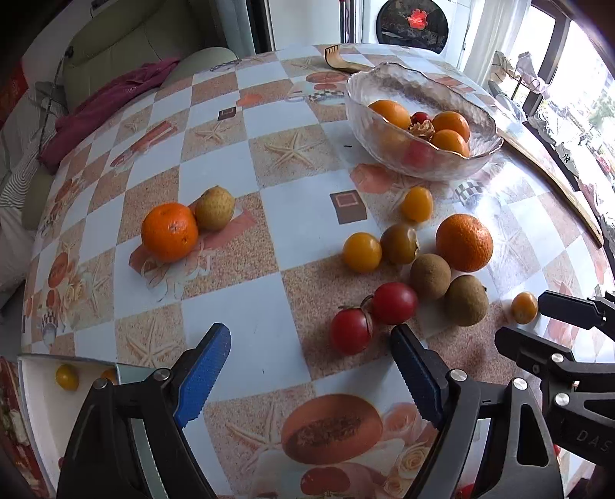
**depth of the spot at pixel [312, 444] relative to the spot at pixel [456, 426], how much more
Reply in plain English.**
The difference in camera distance, the spot at pixel [312, 444] minus the spot at pixel [456, 426], is 5.2 cm.

**What is the direct line distance between the spot at pixel [316, 263] and the spot at pixel [456, 328]? Reply in plain English.**
The vector from the spot at pixel [316, 263] to the spot at pixel [456, 328] has a length of 9.3 cm.

**The spot at pixel [456, 426] and the spot at pixel [438, 352]: distance? Reply in plain English.**
The estimated distance from the spot at pixel [438, 352] to the spot at pixel [456, 426] is 7.4 cm.

